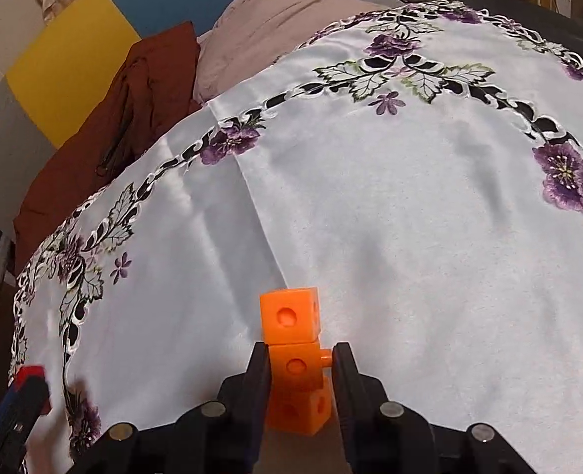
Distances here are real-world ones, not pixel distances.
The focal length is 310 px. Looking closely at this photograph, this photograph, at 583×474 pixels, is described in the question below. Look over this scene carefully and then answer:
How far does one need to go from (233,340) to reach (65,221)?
0.368 metres

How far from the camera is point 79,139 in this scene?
1.908 ft

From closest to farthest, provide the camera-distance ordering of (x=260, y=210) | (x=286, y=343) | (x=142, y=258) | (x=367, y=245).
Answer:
(x=286, y=343) < (x=367, y=245) < (x=260, y=210) < (x=142, y=258)

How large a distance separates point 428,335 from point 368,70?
0.834ft

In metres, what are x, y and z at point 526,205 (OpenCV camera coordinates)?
(0.136, -0.023, 0.139)

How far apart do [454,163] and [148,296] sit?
23.3cm

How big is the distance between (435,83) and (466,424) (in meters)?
0.257

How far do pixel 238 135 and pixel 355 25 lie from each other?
0.864 ft

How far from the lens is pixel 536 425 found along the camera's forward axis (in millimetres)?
80

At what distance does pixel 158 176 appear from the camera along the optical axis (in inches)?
11.48

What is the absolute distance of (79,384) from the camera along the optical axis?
0.184 m

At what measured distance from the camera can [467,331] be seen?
0.390 ft

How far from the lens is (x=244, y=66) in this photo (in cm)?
44.2

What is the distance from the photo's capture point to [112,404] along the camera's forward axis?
0.165m

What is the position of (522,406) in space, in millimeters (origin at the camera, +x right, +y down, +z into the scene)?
(101, 70, 88)

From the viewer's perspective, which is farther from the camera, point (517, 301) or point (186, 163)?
point (186, 163)

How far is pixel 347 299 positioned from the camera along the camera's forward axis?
0.495 ft

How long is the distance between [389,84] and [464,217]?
0.154 m

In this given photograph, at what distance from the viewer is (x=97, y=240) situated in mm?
284

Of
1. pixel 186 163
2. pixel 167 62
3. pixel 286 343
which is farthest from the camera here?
pixel 167 62

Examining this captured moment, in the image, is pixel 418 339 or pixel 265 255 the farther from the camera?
pixel 265 255

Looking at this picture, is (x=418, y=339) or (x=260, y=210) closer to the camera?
(x=418, y=339)

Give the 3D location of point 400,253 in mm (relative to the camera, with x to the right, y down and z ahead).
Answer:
(58, 8, 155)
